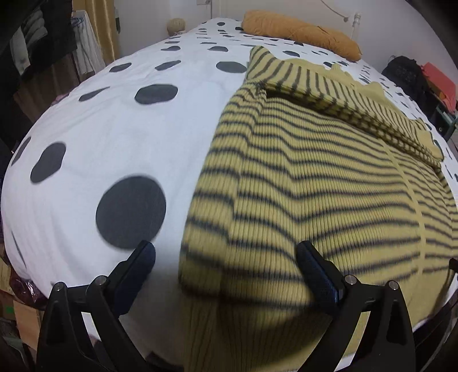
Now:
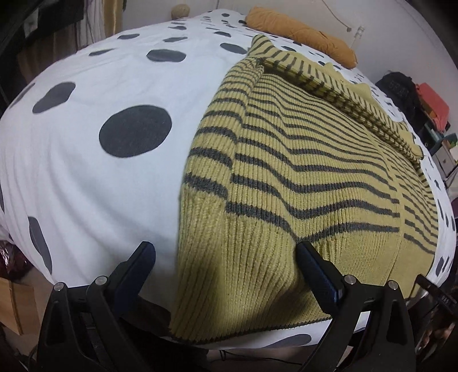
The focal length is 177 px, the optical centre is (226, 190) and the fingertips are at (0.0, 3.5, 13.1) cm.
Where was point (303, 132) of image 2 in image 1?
[312, 169]
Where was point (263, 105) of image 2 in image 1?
[266, 145]
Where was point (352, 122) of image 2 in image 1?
[369, 140]
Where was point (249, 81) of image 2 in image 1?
[249, 118]
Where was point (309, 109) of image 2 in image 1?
[320, 138]
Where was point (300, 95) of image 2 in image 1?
[309, 120]
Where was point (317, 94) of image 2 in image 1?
[329, 113]
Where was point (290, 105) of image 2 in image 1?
[297, 138]
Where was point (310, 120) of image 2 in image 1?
[321, 151]
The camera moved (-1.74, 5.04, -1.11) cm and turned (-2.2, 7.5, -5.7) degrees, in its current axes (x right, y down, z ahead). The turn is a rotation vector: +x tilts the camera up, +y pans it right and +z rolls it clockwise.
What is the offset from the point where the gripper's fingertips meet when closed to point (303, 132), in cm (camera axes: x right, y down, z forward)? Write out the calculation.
Same point in image 1: (312, 169)
Lens distortion: too large to triangulate
Depth by eye ~ 15.3 cm
Right of the camera ~ 7.4 cm
Down from the camera ~ -5.7 cm
From the fingertips = (right, down, depth) - fingertips = (7.4, -5.7, 15.3) - (0.0, 3.5, 13.1) = (7.4, -9.2, 2.2) cm
Between the fingers? no
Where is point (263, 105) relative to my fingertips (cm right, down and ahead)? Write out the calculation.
Same point in image 1: (266, 145)
Lens distortion: too large to triangulate
Depth by eye ~ 15.3 cm
Right of the camera ~ 3.5 cm
Down from the camera ~ -8.2 cm
From the fingertips = (right, down, depth) - fingertips = (3.5, -8.2, 15.3) - (0.0, 3.5, 13.1) = (3.5, -11.7, 2.2) cm
Between the fingers? no
